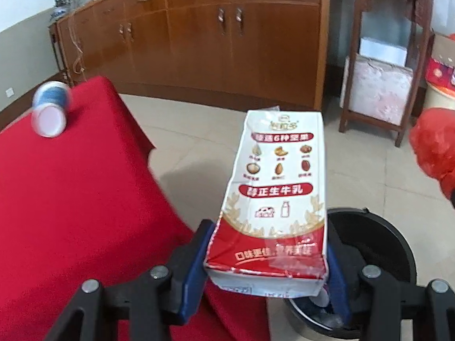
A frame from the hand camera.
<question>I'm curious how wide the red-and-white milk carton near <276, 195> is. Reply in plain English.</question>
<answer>The red-and-white milk carton near <276, 195> has a width of 0.048 m.</answer>
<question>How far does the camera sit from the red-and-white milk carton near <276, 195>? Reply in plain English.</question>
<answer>The z-distance from the camera to the red-and-white milk carton near <276, 195> is 0.116 m.</answer>
